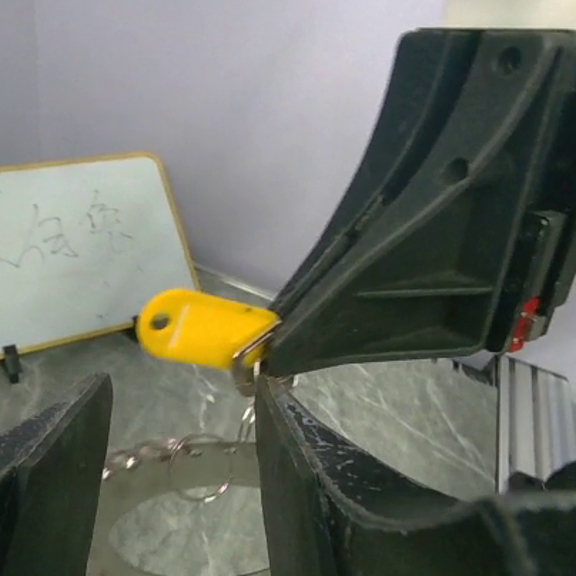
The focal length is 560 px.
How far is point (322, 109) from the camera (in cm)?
64.2
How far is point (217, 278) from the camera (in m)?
0.78
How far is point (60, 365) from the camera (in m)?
0.62
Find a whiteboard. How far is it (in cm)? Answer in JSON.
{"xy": [40, 254], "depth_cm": 62.7}
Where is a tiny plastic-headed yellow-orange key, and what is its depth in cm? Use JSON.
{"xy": [186, 325], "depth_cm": 16.1}
